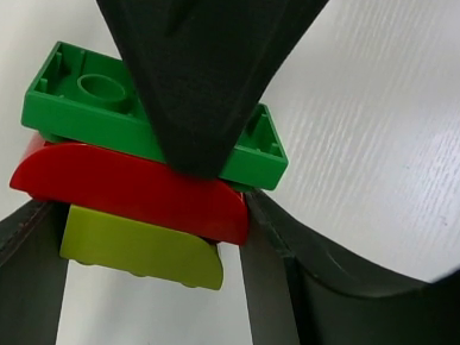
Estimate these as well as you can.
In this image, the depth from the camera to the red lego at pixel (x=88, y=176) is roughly 4.7 inches.
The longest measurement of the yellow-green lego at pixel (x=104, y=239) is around 1.8 inches.
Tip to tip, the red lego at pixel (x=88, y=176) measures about 2.4 inches.
